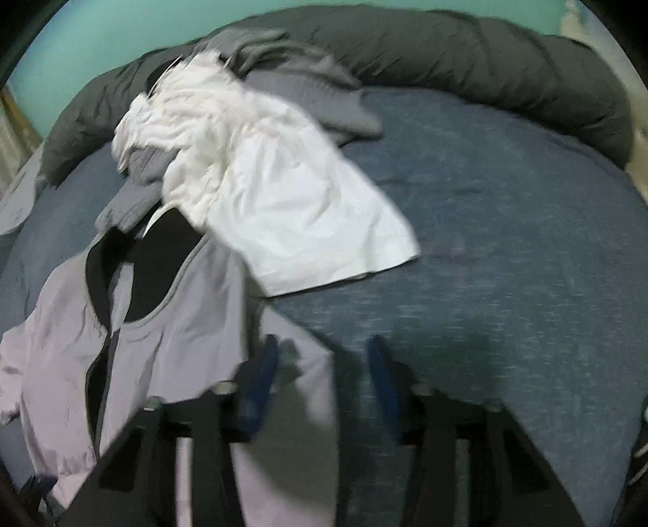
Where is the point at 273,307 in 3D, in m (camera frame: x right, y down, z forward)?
(-0.035, 0.021, 0.174)

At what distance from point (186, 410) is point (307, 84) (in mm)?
365

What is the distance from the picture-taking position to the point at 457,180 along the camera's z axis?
219mm

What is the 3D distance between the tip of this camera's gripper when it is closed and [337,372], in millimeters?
33

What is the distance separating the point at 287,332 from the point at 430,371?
0.10m

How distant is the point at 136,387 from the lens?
13.6 centimetres

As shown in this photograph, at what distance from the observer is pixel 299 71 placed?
26.7cm

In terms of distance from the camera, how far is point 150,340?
0.490ft

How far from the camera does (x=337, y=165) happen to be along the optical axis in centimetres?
22.7

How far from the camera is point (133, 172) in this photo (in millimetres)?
255

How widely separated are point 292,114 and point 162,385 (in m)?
0.28

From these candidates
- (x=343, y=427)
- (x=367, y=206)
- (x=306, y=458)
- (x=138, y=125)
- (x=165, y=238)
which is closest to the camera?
(x=306, y=458)

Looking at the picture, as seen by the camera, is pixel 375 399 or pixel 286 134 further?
pixel 286 134

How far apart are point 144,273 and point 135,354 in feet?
0.21

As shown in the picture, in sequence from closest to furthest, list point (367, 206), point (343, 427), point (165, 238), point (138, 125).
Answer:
1. point (343, 427)
2. point (165, 238)
3. point (367, 206)
4. point (138, 125)

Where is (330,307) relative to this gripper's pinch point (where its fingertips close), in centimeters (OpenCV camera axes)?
(0.4, -1.6, 4.1)

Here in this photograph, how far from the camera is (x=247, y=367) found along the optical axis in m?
0.09

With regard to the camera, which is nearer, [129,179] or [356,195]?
[356,195]

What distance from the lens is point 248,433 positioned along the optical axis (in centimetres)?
6.3

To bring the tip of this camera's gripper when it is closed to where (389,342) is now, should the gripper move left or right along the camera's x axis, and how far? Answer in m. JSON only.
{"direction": "right", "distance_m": 0.042}

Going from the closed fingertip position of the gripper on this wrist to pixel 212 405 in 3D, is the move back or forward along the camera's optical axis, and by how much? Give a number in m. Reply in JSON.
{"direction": "back", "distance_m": 0.064}

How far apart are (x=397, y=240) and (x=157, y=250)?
0.18 meters

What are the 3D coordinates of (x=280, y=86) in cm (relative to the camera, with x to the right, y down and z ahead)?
(-5.4, -24.4, 24.6)

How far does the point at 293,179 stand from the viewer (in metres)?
0.22

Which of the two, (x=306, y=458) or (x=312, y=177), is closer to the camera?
(x=306, y=458)

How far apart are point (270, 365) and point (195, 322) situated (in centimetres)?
7.7

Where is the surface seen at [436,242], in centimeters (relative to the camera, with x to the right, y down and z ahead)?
(9.3, -2.9, 18.8)
